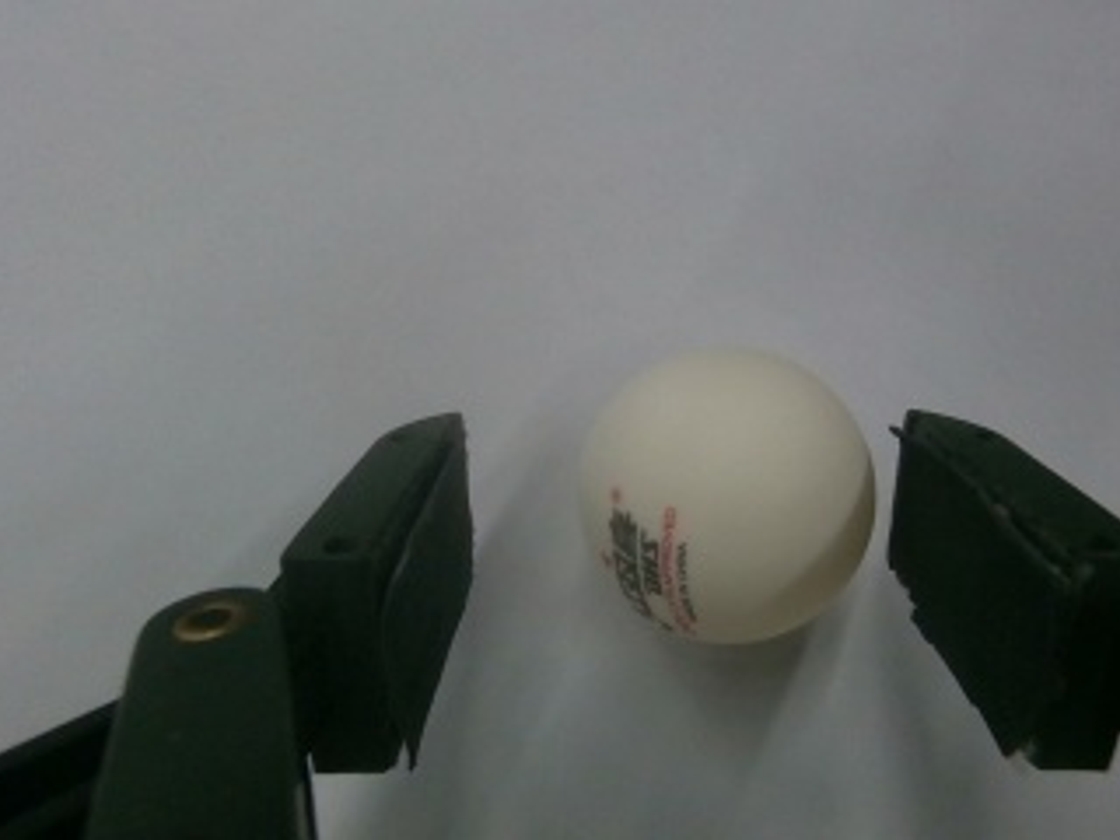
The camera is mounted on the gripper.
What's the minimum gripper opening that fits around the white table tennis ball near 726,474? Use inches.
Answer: 1.4 in
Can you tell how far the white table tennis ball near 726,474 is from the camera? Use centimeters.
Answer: 8.8 cm
